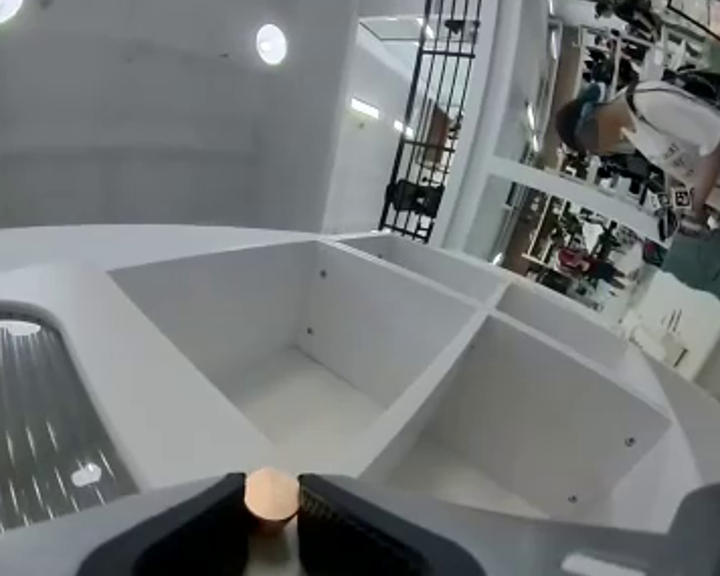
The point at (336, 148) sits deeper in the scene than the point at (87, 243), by 4.46 m.
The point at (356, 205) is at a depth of 6.15 m.
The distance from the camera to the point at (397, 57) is 5.52 m.
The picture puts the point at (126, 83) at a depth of 2.94 m.
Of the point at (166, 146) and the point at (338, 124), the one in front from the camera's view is the point at (166, 146).
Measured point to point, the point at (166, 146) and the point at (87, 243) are 3.79 m apart.
